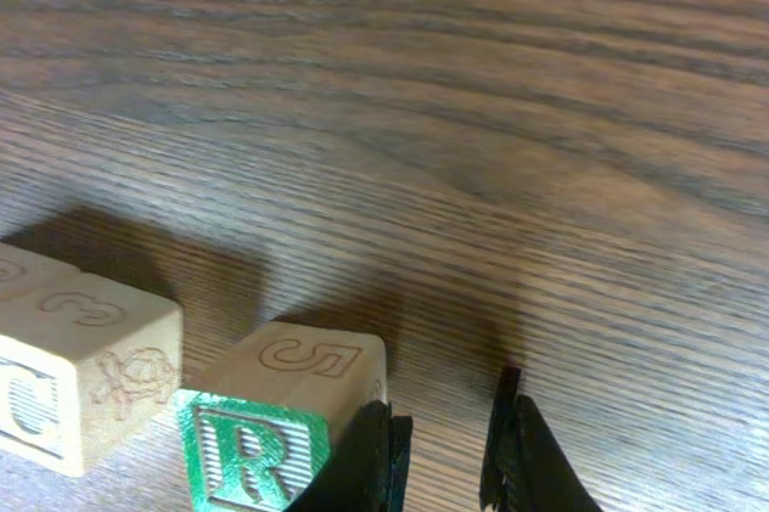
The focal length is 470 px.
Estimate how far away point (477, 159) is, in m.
0.087
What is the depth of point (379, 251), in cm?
9.7
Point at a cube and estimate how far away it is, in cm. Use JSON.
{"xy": [9, 271], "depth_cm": 11.0}
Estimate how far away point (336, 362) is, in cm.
9.4
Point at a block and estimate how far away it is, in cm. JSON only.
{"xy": [75, 344], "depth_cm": 9.1}
